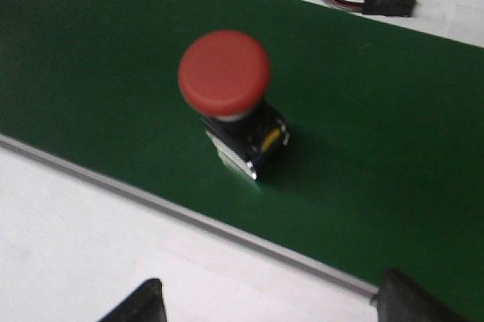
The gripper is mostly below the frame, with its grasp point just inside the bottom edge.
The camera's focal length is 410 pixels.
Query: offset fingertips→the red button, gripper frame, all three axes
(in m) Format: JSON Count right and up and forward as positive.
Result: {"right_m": -0.020, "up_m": 0.058, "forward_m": 0.068}
